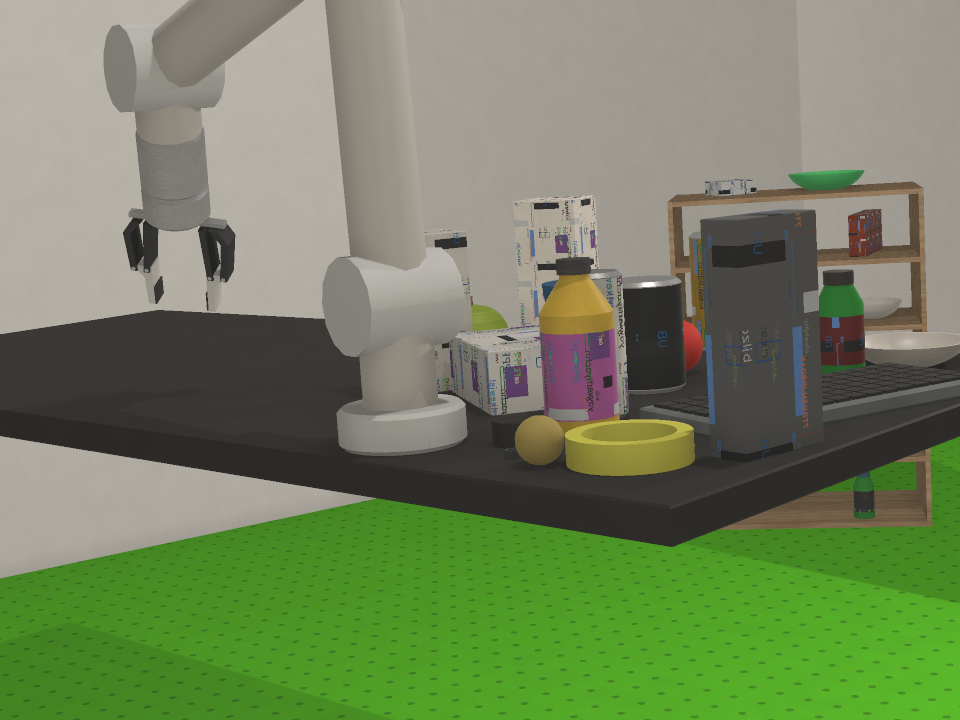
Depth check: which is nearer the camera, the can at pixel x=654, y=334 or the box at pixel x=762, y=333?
box

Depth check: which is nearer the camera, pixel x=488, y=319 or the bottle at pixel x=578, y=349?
bottle at pixel x=578, y=349

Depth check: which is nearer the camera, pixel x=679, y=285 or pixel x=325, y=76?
pixel x=679, y=285

